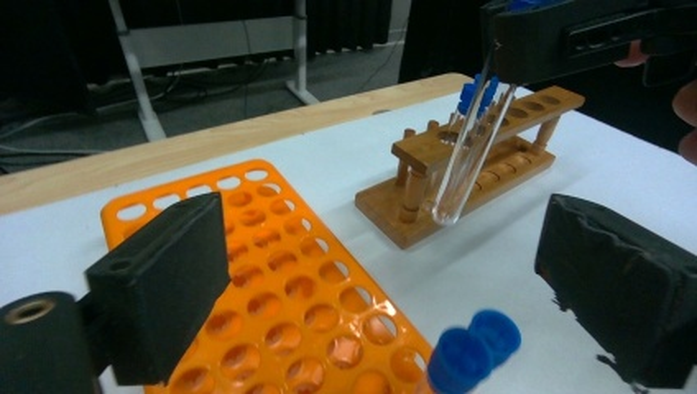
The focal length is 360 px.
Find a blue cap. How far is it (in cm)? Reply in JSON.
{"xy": [461, 357], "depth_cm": 10.2}
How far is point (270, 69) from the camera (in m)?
2.19
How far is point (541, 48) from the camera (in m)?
0.12
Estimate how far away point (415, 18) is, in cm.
145.7
